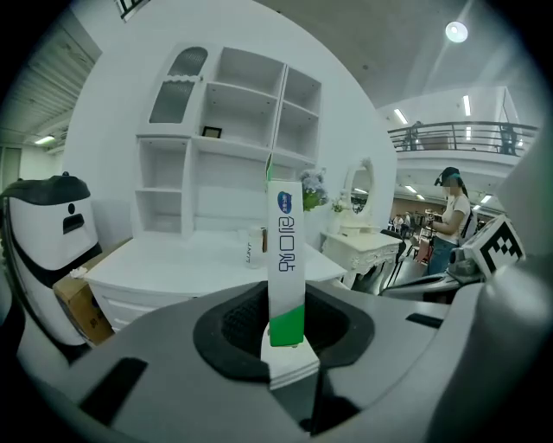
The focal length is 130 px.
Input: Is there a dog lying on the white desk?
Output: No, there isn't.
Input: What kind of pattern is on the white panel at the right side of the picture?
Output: A black blocky, checkered marker pattern
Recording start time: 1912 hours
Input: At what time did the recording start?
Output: The recording started at 1912 hours.
Input: Tell me which of the point at 299,141 and the small box seen at 284,259 sits nearer to the lens.
Output: The closer one is the small box seen at 284,259.
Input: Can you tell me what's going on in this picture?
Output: A gripper holds an upright white and green box in front of a white desk with shelves, while a person in a cap stands in the large room to the right.
